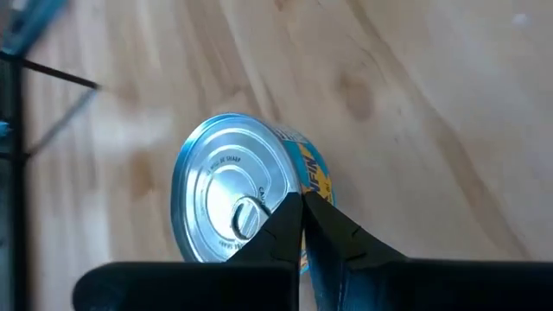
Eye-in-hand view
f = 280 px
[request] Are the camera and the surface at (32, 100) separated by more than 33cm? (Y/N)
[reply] Y.
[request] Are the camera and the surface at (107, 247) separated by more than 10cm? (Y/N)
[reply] Y.
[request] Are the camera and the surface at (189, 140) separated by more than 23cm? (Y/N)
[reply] N.
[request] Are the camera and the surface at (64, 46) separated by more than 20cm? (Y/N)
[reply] Y.
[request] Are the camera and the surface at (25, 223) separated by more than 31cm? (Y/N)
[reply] Y.
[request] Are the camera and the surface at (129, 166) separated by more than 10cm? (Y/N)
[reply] Y.
